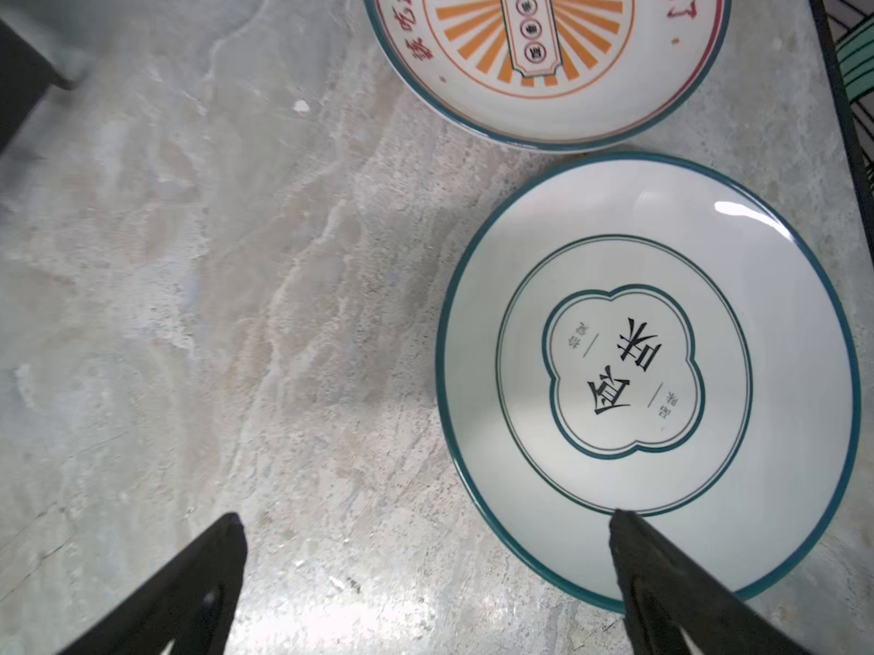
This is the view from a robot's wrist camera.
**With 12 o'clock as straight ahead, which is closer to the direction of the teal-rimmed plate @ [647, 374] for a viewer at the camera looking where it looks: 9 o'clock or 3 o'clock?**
3 o'clock

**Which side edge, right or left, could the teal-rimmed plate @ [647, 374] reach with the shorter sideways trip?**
right

